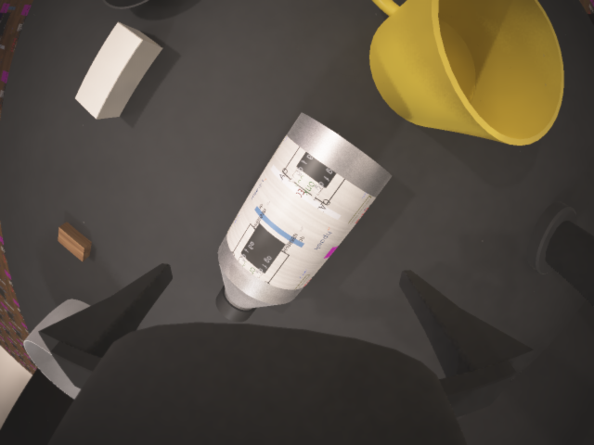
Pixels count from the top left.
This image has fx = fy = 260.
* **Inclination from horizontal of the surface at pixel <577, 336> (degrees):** 90°
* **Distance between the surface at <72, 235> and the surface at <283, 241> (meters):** 0.224 m
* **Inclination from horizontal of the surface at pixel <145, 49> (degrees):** 90°
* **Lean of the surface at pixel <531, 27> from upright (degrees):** 0°
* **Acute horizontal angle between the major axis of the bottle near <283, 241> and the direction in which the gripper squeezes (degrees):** 58°
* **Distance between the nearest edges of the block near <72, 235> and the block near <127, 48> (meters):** 0.131 m
